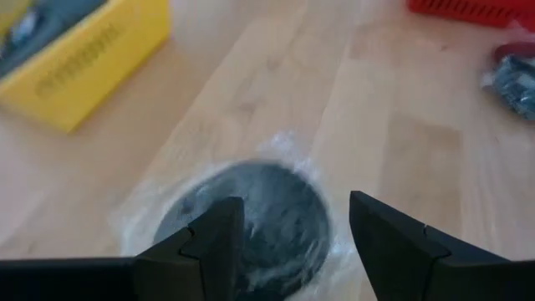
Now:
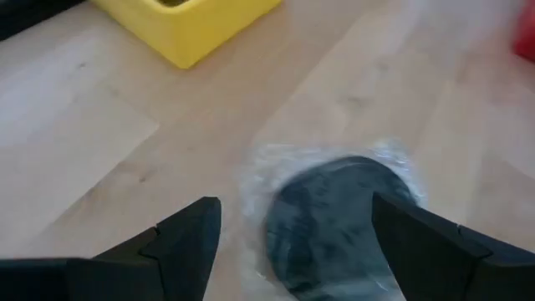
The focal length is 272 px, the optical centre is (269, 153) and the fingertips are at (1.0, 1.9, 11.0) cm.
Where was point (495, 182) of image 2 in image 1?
[404, 141]
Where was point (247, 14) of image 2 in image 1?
[128, 60]
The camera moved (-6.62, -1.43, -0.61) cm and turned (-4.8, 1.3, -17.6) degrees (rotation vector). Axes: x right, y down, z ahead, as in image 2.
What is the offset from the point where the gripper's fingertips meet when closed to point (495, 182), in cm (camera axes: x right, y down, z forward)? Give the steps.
Match in image 1: (404, 141)
Lens distortion: small
Without the rotation = (404, 141) rotated by (4.8, -1.3, 17.6) degrees = (397, 159)
Parallax in x = 397 - 495 = -98 px
Pixels from centre = 397 - 269 = 128 px
Depth = (focal length * move right - pixels from centre * move ahead) / parallax = (272 * (-6.62) - 128 * (-0.61)) / (-98) = (-1800.64 - (-78.08)) / (-98) = -1722.56 / (-98) = 17.6 cm
Right of the camera: about 14.8 cm
Down from the camera: about 1.9 cm
Offset = (right, down, depth) - fingertips = (14.8, 1.9, 17.6) - (1.0, 1.9, 11.0) = (13.8, 0.0, 6.6) cm
Would the fingertips close on that exact spot? no
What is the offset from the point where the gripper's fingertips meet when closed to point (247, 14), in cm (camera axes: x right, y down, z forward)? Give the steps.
Match in image 1: (128, 60)
Lens distortion: small
Without the rotation = (128, 60) rotated by (4.8, -1.3, 17.6) degrees = (155, -9)
Parallax in x = 155 - 247 = -92 px
Pixels from centre = 155 - 269 = -114 px
Depth = (focal length * move right - pixels from centre * move ahead) / parallax = (272 * (-6.62) - (-114) * (-0.61)) / (-92) = (-1800.64 - 69.54) / (-92) = -1870.18 / (-92) = 20.3 cm
Right of the camera = (x - centre x) * depth / focal length = (247 - 269) * 20.3 / 272 = -1.6 cm
Down from the camera = (y - centre y) * depth / focal length = (14 - 153) * 20.3 / 272 = -10.4 cm
Offset = (right, down, depth) - fingertips = (-1.6, -10.4, 20.3) - (1.0, 1.9, 11.0) = (-2.6, -12.3, 9.3) cm
Would the fingertips close on that exact spot? no
